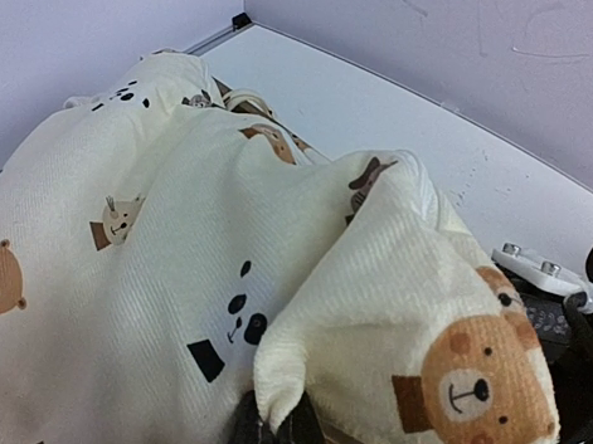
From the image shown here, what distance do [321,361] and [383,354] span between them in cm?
1.5

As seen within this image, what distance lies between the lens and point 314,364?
3.50 inches

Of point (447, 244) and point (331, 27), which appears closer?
point (447, 244)

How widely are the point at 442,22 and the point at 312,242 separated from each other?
48.6cm

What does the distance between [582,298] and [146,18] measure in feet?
1.98

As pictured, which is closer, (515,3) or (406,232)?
(406,232)

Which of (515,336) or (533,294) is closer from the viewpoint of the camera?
(515,336)

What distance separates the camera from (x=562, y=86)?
0.43 metres

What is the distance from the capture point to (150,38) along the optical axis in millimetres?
563

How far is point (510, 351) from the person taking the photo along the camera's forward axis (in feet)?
0.23

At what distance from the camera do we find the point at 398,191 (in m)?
0.10

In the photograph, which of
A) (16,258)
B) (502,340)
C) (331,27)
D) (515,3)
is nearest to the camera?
(502,340)

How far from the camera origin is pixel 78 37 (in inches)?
18.26

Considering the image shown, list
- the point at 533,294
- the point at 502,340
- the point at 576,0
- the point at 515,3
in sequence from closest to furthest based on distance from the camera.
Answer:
the point at 502,340 < the point at 533,294 < the point at 576,0 < the point at 515,3

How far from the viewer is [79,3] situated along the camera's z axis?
436mm

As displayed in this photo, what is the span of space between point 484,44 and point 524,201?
0.20 m

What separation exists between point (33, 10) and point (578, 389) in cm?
57.8

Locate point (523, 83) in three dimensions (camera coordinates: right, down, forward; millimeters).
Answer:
(286, -168, 469)

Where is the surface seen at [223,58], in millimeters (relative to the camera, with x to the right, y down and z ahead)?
(-106, -239, 591)

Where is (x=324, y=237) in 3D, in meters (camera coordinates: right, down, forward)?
(0.008, 0.004, 0.121)

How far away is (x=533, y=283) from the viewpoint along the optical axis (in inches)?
5.08

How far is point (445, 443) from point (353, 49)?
2.019 ft

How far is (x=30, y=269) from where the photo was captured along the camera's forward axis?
0.17m
